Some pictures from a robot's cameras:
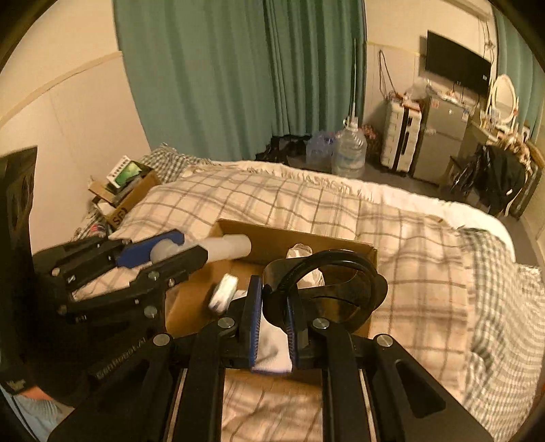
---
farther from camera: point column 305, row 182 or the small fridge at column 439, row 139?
small fridge at column 439, row 139
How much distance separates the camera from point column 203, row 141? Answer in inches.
46.6
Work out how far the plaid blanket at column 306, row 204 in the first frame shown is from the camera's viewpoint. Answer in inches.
17.0
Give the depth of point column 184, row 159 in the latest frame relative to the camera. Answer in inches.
25.2
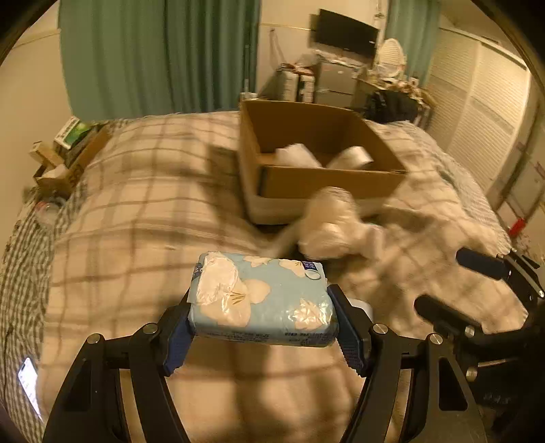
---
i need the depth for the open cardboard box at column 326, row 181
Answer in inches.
8.5
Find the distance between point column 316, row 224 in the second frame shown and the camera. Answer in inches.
7.8
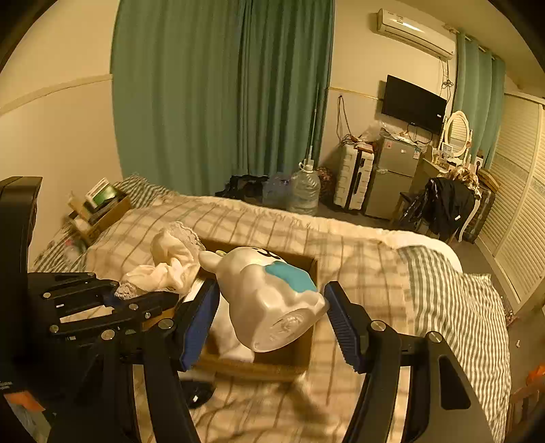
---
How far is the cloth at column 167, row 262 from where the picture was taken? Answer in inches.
6.0
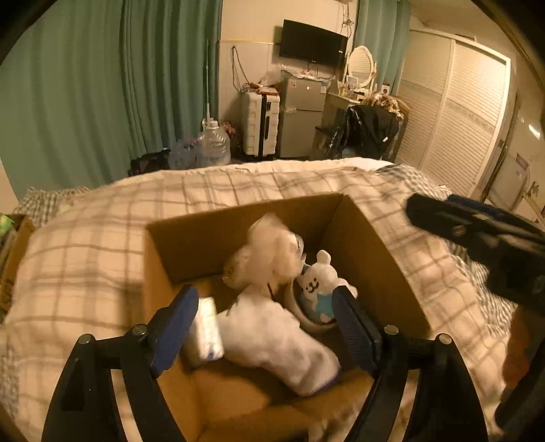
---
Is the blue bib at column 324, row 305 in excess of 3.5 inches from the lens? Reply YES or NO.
YES
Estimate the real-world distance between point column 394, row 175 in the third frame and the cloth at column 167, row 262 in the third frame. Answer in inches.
79.0
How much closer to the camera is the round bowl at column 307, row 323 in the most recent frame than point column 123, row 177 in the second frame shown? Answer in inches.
1.4
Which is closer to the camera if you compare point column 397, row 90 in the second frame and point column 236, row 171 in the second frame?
point column 236, row 171 in the second frame
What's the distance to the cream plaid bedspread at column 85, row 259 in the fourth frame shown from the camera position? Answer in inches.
7.2
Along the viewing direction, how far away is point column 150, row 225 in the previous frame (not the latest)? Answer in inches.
16.8
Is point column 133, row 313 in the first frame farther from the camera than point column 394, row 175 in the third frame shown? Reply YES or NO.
NO
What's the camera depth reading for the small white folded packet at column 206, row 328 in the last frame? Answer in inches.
5.9
